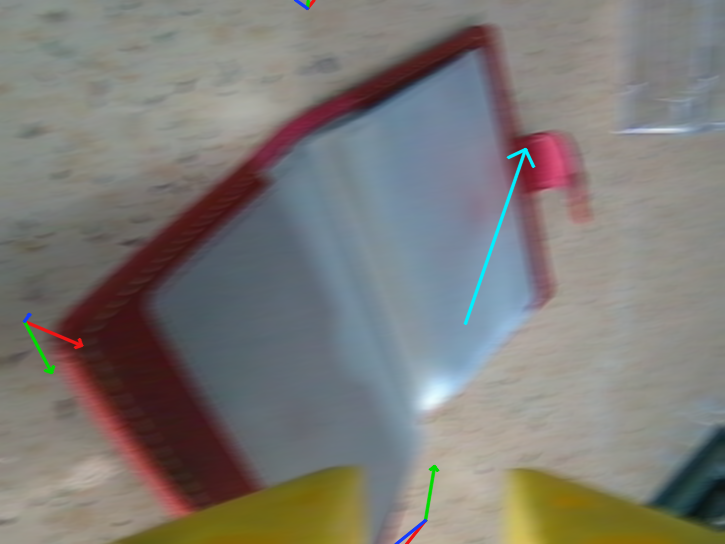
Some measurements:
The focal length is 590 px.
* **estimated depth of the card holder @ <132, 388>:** 9.0 centimeters
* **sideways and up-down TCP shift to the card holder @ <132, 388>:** Left: 4.7 centimeters, up: 1.7 centimeters
